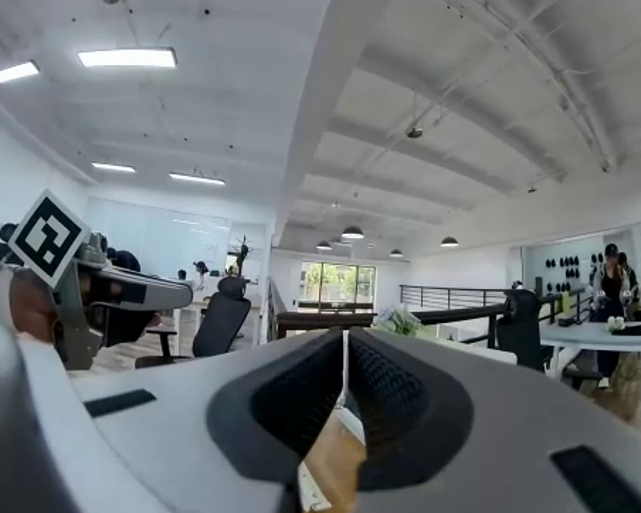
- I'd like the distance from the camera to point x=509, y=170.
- 371.6 cm
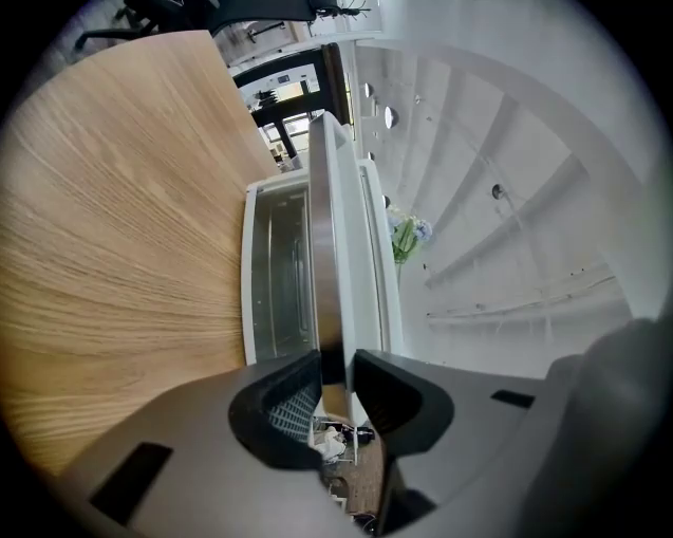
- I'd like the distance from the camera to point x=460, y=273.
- 369.4 cm
